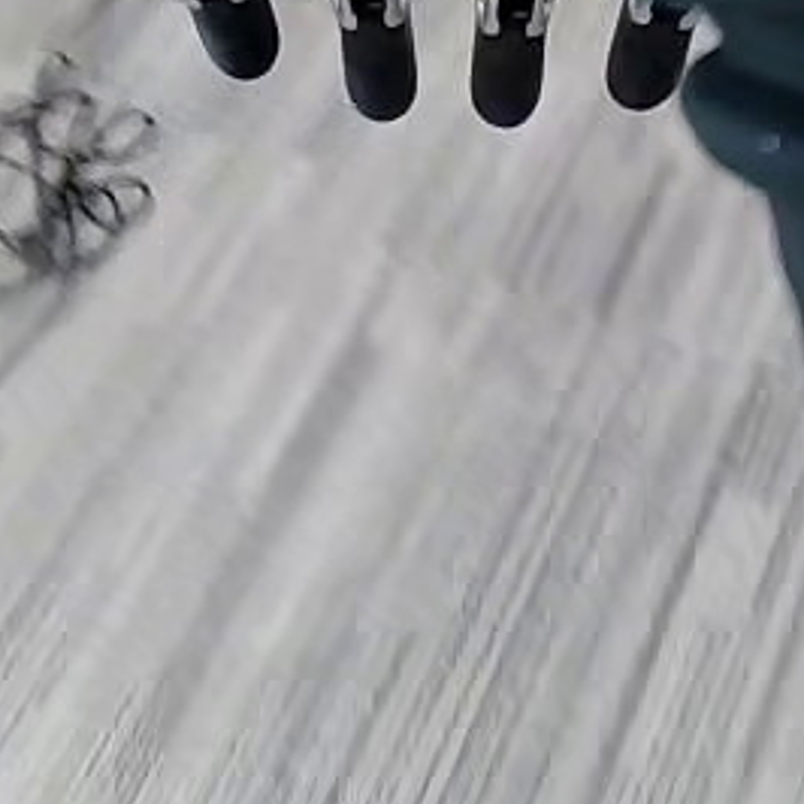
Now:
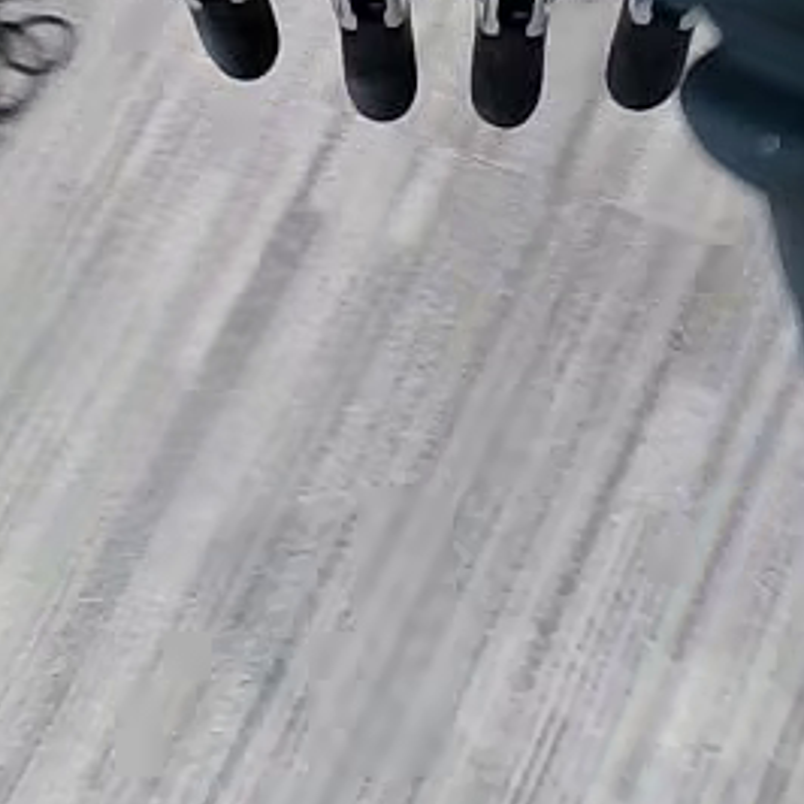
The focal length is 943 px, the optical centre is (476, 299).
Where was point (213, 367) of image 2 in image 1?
[272, 493]
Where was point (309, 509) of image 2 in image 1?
[364, 634]
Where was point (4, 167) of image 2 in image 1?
[80, 312]
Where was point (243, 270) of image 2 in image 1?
[302, 400]
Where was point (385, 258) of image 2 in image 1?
[438, 385]
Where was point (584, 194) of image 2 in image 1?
[630, 324]
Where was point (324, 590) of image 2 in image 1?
[381, 716]
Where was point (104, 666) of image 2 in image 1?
[156, 799]
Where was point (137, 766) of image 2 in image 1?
out of view
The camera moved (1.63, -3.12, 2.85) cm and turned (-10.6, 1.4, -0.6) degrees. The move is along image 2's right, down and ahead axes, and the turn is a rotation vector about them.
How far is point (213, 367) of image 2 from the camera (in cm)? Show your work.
In image 1: (272, 493)
Lens distortion: small
With the camera's turn undone = (272, 493) rotated by (10.6, -1.4, 0.6) degrees = (251, 314)
Shift in y = 314 - 367 = -53 px
Pixels from centre = 314 - 299 = 15 px
Depth = (focal length * move down - pixels from centre * move ahead) / shift = (943 * (-3.12) - 15 * 2.85) / (-53) = (-2942.16 - 42.75) / (-53) = -2984.91 / (-53) = 56.3 cm
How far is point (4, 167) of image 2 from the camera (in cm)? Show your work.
In image 1: (80, 312)
Lens distortion: small
With the camera's turn undone = (80, 312) rotated by (10.6, -1.4, 0.6) degrees = (47, 131)
Shift in x = 47 - 4 = 43 px
Pixels from centre = 47 - 476 = -429 px
Depth = (focal length * move right - pixels from centre * move ahead) / shift = (943 * 1.63 - (-429) * 2.85) / 43 = (1537.09 - (-1222.65)) / 43 = 2759.74 / 43 = 64.2 cm
